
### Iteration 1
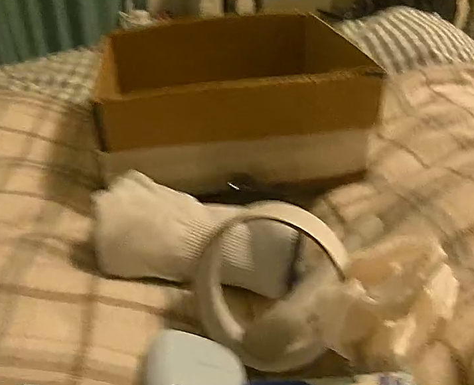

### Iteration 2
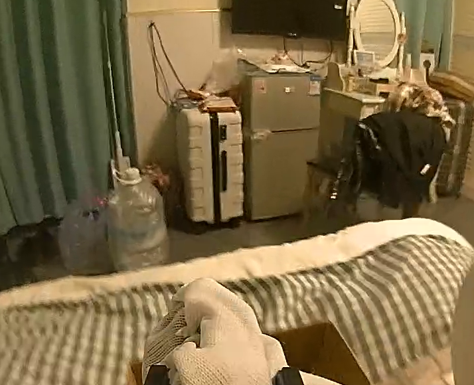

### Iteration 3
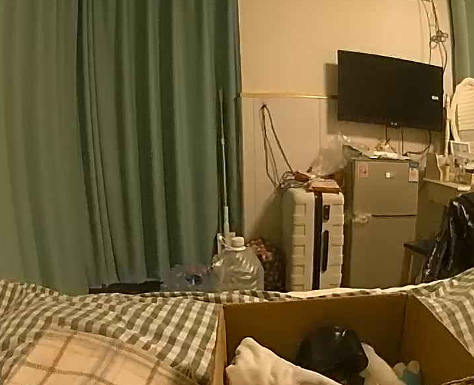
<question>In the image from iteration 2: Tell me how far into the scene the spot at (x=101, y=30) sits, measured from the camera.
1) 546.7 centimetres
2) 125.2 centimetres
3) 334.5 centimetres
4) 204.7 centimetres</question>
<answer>4</answer>
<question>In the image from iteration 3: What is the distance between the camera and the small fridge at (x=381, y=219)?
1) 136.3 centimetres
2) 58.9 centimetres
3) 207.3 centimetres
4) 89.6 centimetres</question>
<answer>3</answer>
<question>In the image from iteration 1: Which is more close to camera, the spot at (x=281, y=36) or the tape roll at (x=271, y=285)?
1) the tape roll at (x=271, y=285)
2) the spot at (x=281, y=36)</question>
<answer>1</answer>
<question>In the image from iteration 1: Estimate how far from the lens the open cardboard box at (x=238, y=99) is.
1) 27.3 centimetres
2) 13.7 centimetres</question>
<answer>1</answer>
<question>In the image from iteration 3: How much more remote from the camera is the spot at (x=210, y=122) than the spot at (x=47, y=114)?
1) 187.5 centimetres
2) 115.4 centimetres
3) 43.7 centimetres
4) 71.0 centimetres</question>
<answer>4</answer>
